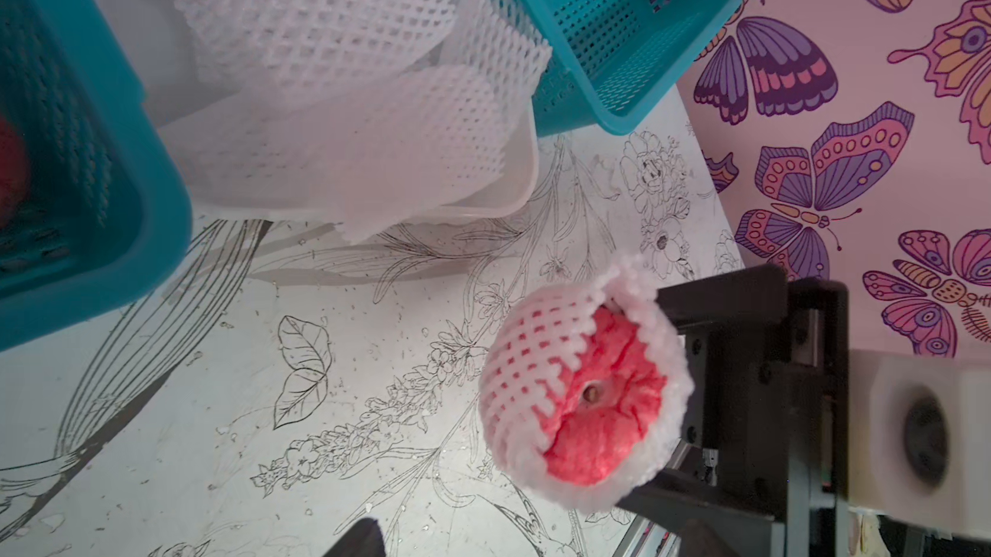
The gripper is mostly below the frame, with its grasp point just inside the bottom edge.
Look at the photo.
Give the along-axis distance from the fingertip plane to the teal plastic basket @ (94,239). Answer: 5.3 in
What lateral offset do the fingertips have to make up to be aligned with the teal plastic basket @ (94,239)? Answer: 8.8 in left
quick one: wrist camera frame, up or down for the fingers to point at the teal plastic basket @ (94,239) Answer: up
